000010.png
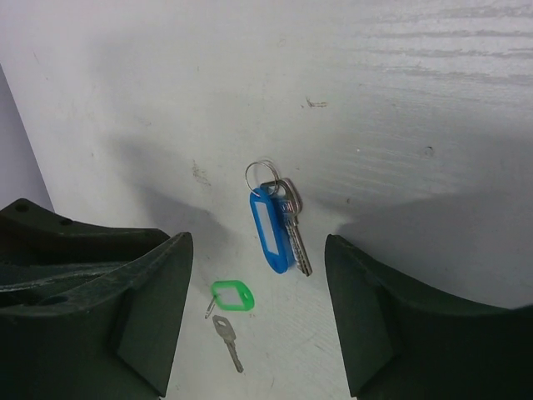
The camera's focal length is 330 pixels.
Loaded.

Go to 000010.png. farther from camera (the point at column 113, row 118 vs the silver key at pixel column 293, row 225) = the point at column 113, row 118
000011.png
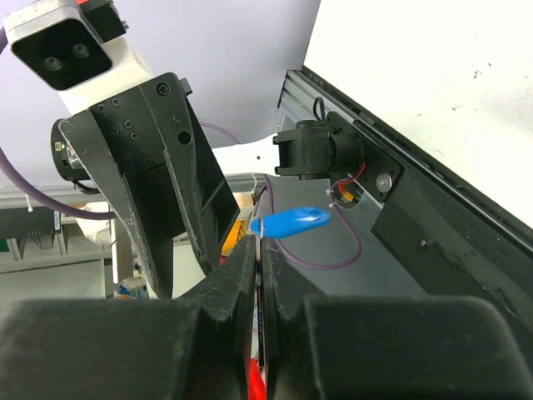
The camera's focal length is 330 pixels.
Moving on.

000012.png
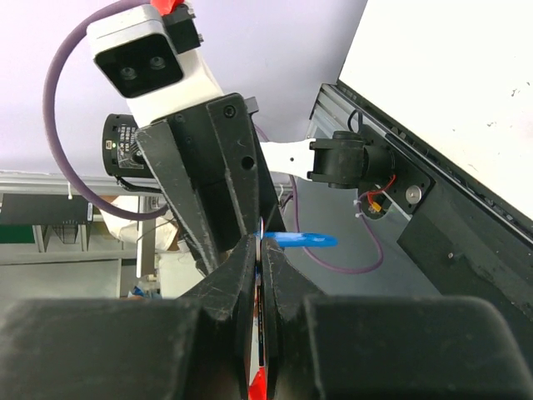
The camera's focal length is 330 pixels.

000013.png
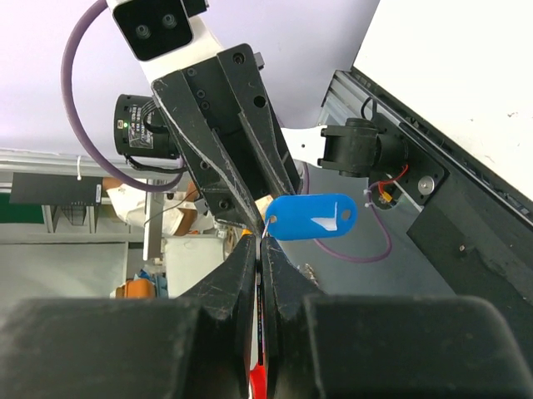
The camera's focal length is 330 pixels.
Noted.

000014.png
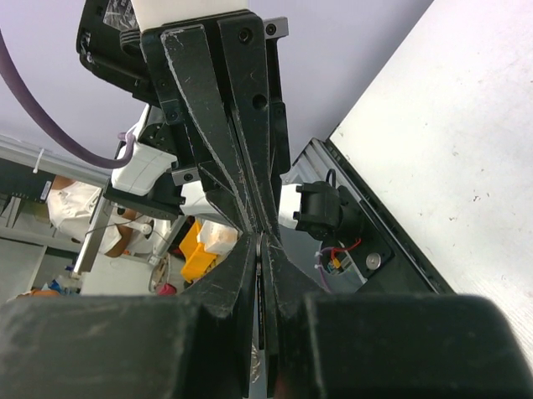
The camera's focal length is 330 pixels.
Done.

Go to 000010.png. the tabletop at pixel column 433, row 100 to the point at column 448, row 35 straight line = 0.7 in
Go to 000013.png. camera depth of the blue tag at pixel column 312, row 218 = 6.3 in
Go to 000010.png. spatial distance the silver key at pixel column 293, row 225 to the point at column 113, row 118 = 7.8 in
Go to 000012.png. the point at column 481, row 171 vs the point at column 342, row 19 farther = the point at column 342, row 19
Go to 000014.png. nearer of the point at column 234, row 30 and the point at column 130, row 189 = the point at column 234, row 30
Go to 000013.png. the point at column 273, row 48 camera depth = 26.6 in
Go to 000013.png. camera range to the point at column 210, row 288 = 3.2 in
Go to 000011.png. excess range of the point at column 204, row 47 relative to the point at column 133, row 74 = 16.6 in
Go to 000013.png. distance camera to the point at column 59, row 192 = 31.9 in
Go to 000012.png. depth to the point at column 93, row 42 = 6.8 in
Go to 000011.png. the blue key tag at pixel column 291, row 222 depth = 6.6 in
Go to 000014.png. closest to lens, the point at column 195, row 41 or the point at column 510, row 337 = the point at column 510, row 337
